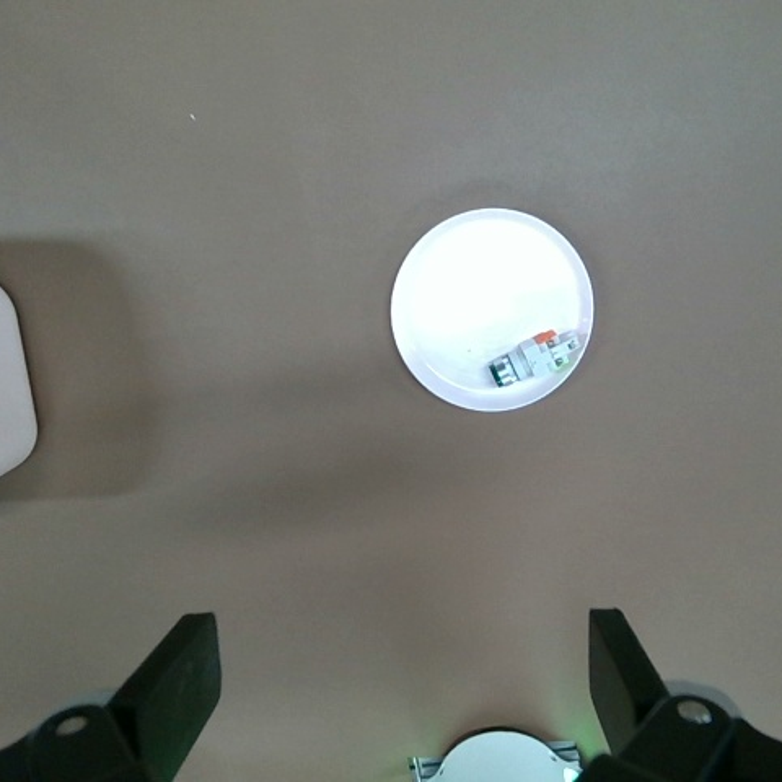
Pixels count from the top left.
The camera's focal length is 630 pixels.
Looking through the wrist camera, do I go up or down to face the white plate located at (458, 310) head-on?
Up
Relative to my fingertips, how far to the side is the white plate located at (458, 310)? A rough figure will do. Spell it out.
Right twenty-seven millimetres
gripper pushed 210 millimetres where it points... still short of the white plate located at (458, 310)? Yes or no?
Yes
